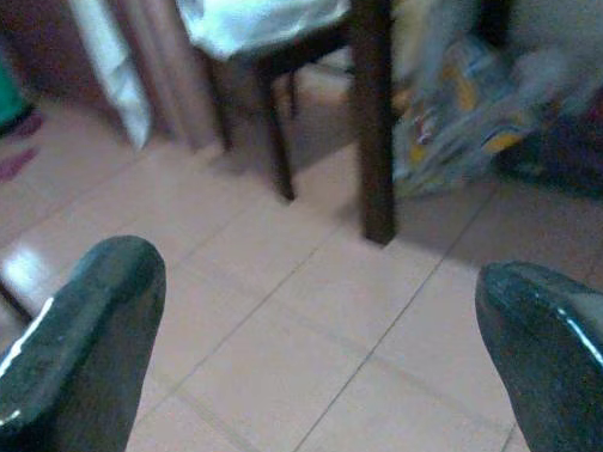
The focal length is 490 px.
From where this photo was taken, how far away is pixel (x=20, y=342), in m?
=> Depth: 0.06 meters.
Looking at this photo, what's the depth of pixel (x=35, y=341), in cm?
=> Its depth is about 6 centimeters.
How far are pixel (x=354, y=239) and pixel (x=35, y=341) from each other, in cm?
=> The distance is about 113 centimeters.
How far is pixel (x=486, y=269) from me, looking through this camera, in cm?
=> Its depth is about 10 centimeters.
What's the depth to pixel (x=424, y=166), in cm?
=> Around 121 centimeters.
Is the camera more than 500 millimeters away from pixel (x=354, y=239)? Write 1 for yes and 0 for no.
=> 1
